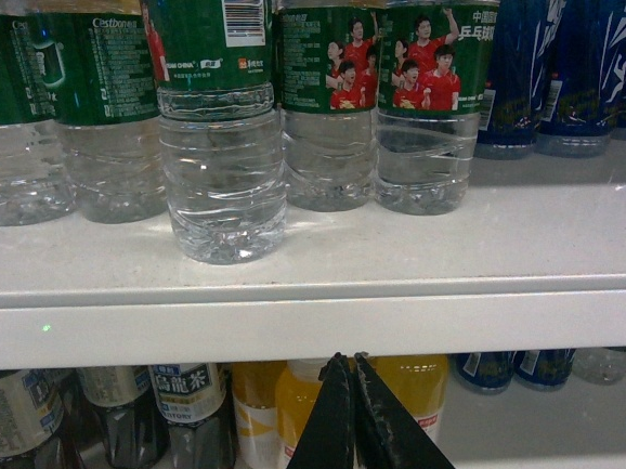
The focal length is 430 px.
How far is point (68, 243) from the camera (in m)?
0.247
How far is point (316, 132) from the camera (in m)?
0.257
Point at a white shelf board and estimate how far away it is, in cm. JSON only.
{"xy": [533, 265], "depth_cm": 22.3}
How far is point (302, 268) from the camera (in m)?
0.221
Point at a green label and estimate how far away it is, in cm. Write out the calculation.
Location: (329, 51)
Opposite edges: (281, 60), (376, 60)
Size in pixels = 376 - 281 = 95 px
Real size ≈ 5.4 cm
Distance = focal length · real size / size in pixels = 430 · 5.4 / 95 = 24.4 cm
